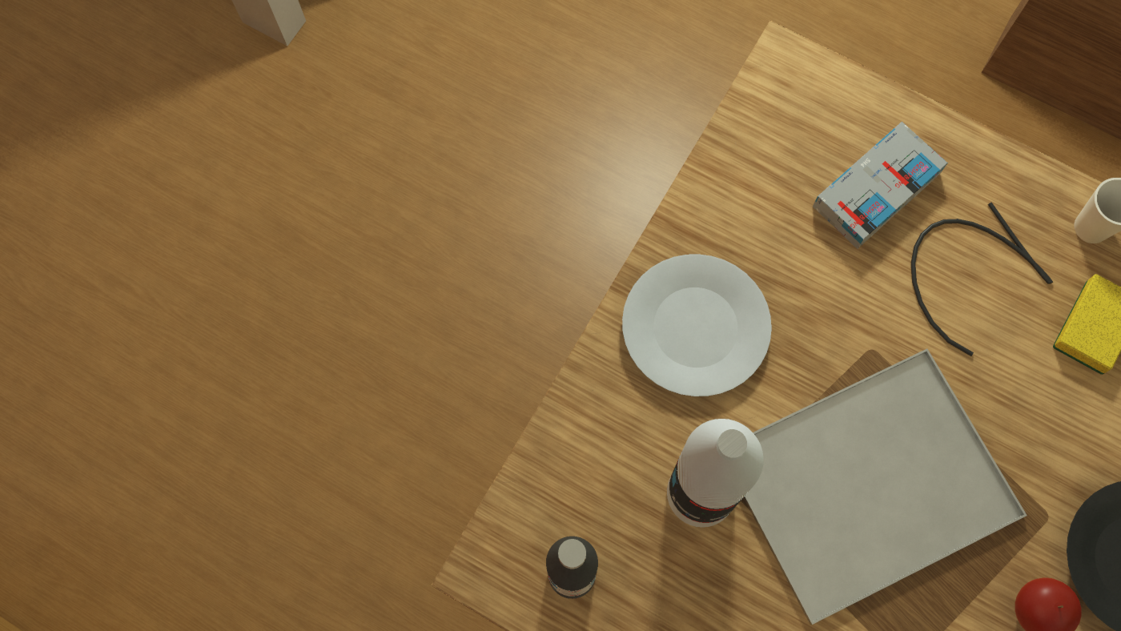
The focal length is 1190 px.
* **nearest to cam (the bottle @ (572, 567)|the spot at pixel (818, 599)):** The bottle @ (572, 567).
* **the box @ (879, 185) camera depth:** 1.61 meters.
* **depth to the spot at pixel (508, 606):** 1.48 meters.
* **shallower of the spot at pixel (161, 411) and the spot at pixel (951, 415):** The spot at pixel (951, 415).
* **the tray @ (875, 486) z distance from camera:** 1.52 meters.
